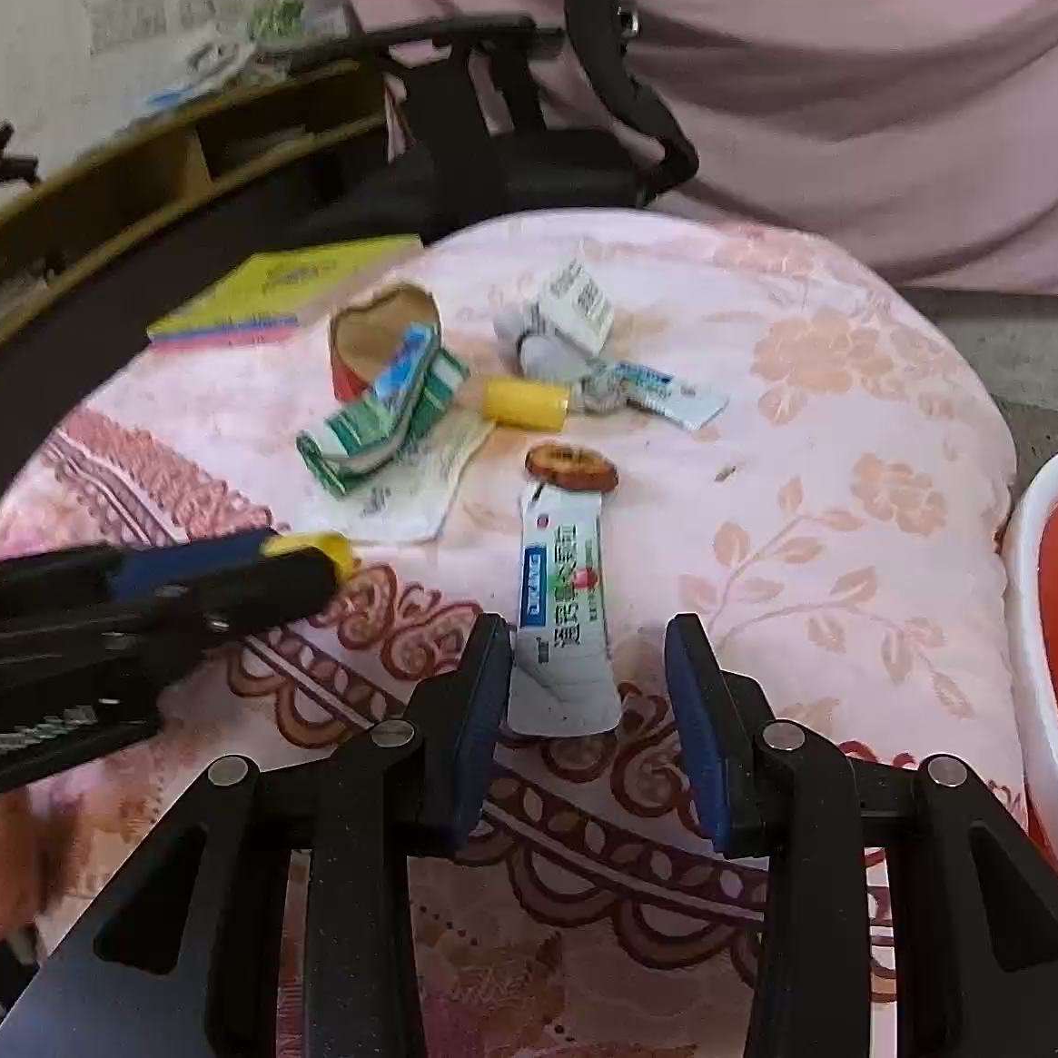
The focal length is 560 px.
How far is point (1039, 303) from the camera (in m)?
0.80
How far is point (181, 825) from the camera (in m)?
0.05
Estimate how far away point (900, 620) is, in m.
0.12
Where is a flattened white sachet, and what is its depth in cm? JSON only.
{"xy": [563, 623], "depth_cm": 12.9}
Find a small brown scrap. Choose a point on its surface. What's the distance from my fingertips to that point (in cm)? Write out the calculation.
Where the fingertips would meet: at (583, 637), depth ≈ 12.9 cm
Small brown scrap: at (572, 469), depth ≈ 16.8 cm
Forward = object depth − fingertip depth = 16.8 − 12.9 = 3.9 cm
Right of the fingertips ≈ -0.3 cm
Down from the fingertips ≈ -4.1 cm
Total distance = √(forward² + right² + down²) = √(3.9² + (-0.3)² + (-4.1)²) = 5.7 cm
